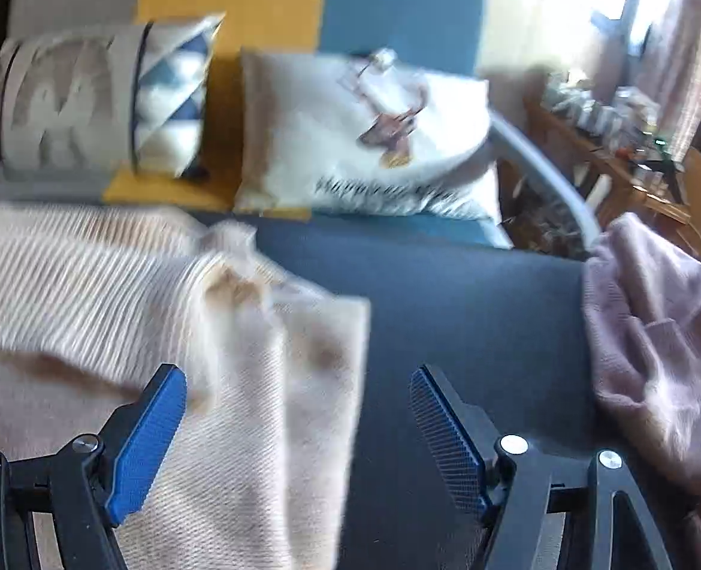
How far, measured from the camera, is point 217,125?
0.630 meters

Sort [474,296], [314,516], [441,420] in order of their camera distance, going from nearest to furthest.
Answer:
[441,420]
[314,516]
[474,296]

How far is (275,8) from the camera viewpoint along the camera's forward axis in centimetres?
55.0

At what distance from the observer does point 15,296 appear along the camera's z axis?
0.412 feet

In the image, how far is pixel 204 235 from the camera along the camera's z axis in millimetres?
221

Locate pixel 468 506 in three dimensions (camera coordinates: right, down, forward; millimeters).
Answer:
(29, 51, 71)

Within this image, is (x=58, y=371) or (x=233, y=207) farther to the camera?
(x=233, y=207)

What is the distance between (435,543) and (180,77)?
2.281 ft

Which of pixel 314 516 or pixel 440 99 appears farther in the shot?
pixel 440 99

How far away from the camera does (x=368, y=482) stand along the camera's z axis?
16.3 centimetres

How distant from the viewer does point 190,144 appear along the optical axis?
57.9cm

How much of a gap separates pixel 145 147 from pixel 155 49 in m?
0.182

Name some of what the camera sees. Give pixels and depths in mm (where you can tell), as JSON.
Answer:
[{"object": "pink garment", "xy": [680, 352]}, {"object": "dark table", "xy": [452, 292], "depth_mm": 273}]

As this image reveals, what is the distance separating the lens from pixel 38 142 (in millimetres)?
465

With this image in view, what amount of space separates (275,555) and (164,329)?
10.9cm

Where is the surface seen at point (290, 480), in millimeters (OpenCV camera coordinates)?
(-22, 81, 135)

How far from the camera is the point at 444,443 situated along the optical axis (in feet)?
0.297

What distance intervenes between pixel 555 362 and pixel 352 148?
45.8 cm
